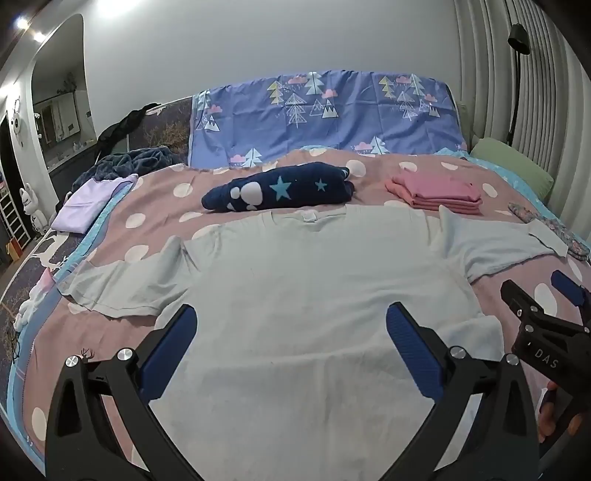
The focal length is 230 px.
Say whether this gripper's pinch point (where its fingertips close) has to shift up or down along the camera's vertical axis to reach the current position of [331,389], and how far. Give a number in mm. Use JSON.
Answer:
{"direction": "down", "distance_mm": 113}

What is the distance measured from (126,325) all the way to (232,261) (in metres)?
0.213

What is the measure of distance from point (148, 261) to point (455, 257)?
0.567 metres

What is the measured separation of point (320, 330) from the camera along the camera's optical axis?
25.2 centimetres

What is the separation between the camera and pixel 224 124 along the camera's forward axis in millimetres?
1011

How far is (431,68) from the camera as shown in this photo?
959 millimetres

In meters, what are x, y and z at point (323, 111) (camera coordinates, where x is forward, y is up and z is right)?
(0.978, 0.623, 0.150)

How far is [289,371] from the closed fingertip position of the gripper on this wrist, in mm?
129

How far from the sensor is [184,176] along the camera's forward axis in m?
0.748

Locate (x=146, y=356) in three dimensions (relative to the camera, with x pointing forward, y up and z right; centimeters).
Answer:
(6.4, -4.2, -5.4)

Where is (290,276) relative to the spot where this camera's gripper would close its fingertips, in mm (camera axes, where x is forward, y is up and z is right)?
(193, -16, -4)

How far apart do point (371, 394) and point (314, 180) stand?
423mm

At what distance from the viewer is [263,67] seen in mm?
993

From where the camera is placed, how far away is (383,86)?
93.9cm

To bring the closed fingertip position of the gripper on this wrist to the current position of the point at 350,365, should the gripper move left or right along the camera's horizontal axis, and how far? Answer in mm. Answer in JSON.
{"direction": "right", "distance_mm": 61}

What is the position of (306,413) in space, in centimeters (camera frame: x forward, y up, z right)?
(17.3, -16.4, 1.3)

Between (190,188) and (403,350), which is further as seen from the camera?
(190,188)

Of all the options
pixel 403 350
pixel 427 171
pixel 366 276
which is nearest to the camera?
pixel 403 350

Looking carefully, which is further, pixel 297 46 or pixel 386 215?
pixel 297 46

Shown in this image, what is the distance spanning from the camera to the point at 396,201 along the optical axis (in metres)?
0.470

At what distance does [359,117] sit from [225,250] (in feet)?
3.188

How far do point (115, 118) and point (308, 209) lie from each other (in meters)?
1.661

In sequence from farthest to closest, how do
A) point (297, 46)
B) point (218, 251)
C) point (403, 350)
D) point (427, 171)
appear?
1. point (297, 46)
2. point (427, 171)
3. point (218, 251)
4. point (403, 350)

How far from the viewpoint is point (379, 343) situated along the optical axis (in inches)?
8.78

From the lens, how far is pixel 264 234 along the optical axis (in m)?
0.406

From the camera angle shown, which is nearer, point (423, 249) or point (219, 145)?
point (423, 249)

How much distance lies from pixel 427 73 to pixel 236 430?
1763mm
